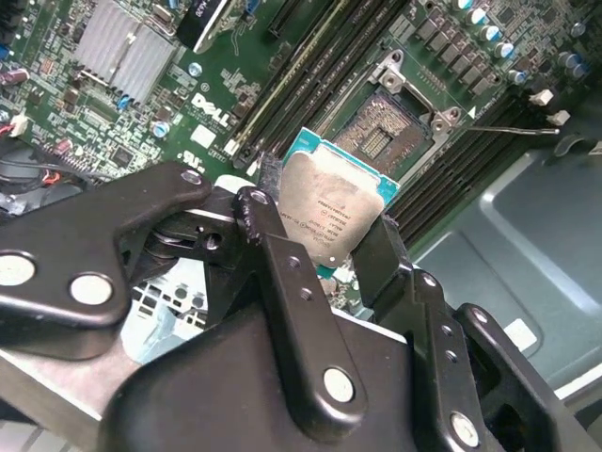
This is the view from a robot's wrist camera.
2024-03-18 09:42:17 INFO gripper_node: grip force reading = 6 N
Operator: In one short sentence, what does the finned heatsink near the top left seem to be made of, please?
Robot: It seems to be made of metal.
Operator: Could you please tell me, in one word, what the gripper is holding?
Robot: CPU
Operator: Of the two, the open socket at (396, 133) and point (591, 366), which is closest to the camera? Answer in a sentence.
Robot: Point (591, 366) sits closer.
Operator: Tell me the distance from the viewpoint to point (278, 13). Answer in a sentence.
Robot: The camera is 21.1 cm from point (278, 13).
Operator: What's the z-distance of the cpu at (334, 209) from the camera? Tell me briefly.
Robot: Somewhere near 14.5 cm.
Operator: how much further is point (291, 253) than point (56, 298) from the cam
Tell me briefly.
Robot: 3.3 cm more distance.
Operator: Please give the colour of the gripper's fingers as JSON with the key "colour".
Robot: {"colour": "black"}
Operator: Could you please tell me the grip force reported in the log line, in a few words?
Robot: The grip force is 6 N.
